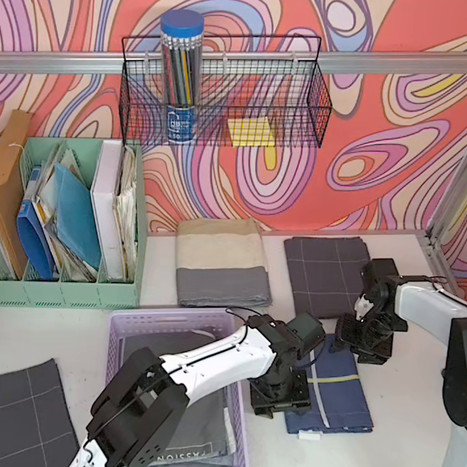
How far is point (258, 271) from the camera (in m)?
1.140
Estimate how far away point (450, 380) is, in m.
0.581
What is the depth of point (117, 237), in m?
0.983
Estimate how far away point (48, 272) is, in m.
1.074
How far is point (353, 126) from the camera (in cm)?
103.7
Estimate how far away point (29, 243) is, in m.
1.012
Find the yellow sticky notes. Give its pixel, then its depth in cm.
(260, 130), 92.9 cm
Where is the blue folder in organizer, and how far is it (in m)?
(31, 229), 0.970 m
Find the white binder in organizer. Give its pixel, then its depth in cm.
(106, 185), 94.9 cm
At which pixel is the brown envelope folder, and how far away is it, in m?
(5, 181), 0.845 m
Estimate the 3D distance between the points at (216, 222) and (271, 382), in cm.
55.2
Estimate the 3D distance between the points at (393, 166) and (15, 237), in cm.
86.2
